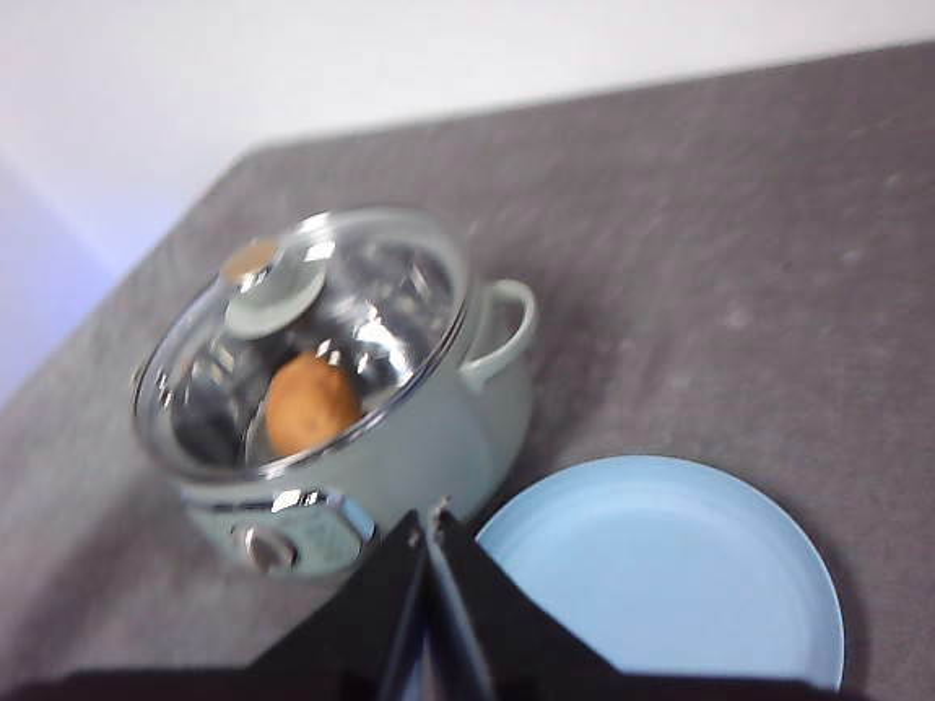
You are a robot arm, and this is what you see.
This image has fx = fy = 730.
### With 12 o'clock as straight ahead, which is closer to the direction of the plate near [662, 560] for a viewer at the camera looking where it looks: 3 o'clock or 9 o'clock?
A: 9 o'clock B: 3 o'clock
B: 3 o'clock

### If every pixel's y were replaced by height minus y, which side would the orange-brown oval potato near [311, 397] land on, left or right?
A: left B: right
A: left

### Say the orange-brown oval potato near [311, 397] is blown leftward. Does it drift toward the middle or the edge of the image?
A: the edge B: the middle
A: the edge

